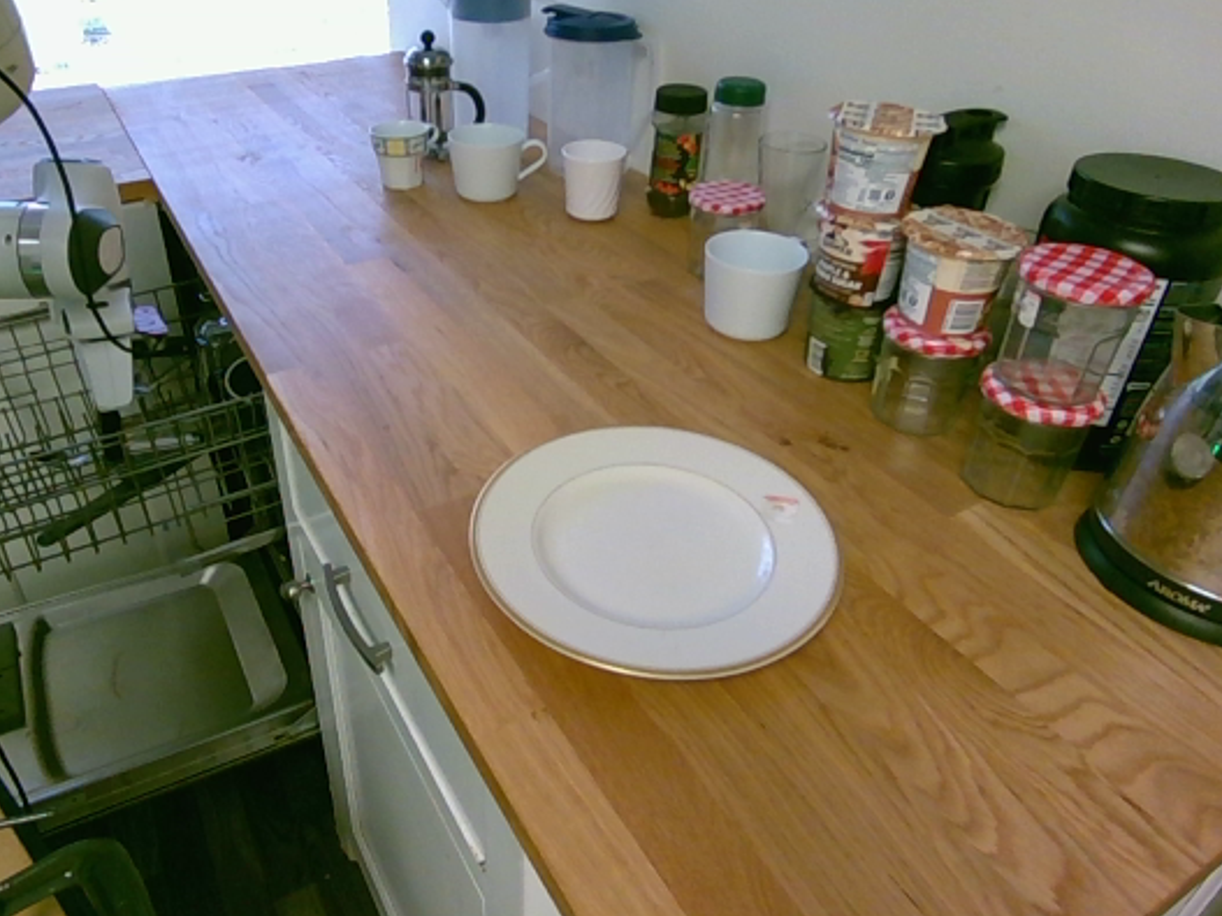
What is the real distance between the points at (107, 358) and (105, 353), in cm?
0.5
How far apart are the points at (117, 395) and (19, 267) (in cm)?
16.9
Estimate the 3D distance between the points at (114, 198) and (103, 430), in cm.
27.5
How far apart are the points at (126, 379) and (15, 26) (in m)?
0.38
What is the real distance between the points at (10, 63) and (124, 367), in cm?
35.3
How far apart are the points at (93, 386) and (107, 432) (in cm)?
12.7
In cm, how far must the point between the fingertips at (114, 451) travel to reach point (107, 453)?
1.3
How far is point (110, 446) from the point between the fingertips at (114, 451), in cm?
1.7
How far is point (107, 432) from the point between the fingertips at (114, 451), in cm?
3.6
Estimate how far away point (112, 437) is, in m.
1.06
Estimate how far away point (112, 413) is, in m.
1.04
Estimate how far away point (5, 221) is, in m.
0.85
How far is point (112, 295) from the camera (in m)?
0.98
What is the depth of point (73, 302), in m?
0.96
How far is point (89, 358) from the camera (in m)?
0.94
